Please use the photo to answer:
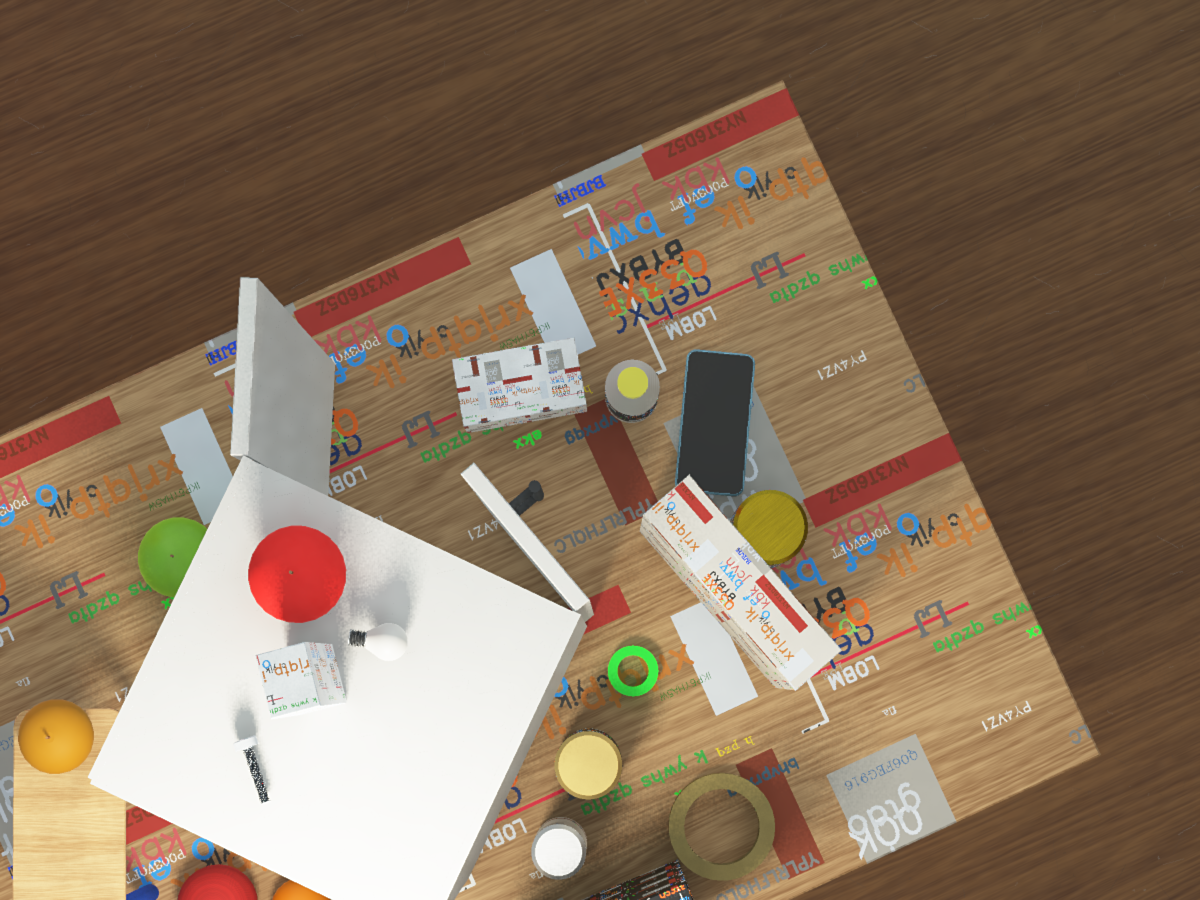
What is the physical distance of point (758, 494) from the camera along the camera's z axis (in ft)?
8.674

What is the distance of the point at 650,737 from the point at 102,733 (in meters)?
0.558

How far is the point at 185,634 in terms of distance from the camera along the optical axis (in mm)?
2130

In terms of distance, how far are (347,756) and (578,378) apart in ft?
2.200

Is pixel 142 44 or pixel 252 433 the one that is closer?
pixel 252 433

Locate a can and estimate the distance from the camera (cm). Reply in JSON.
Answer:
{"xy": [588, 764], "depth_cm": 261.0}

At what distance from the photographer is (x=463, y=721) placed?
83.62 inches

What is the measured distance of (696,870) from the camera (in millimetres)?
2699

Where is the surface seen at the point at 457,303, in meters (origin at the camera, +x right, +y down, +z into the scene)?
(-0.147, -0.151, 2.770)

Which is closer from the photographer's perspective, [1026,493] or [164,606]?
[164,606]

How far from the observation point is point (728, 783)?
2705 millimetres

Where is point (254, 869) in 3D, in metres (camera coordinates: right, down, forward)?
(-0.350, 0.425, 2.724)

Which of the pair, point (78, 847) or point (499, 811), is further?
point (499, 811)

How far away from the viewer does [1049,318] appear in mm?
3539

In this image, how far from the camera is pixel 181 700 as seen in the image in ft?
6.975

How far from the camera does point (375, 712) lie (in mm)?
2125

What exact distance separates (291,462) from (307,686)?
1.720ft

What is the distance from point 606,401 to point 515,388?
0.325ft
